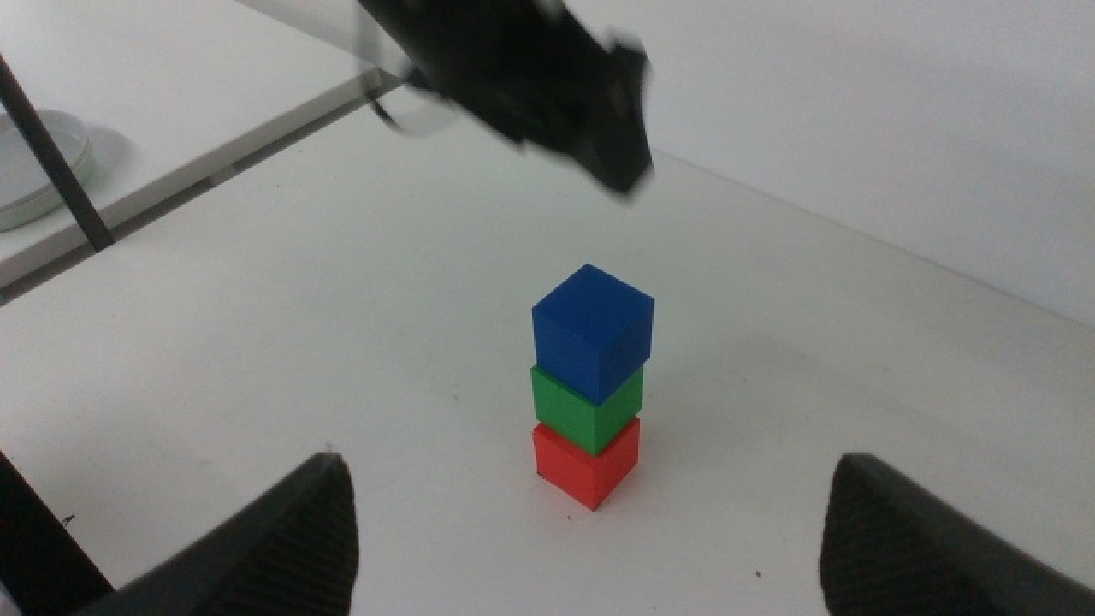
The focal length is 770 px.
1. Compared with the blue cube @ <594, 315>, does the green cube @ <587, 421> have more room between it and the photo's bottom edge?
no
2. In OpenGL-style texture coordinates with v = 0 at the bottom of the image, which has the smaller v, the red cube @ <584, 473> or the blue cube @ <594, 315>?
the red cube
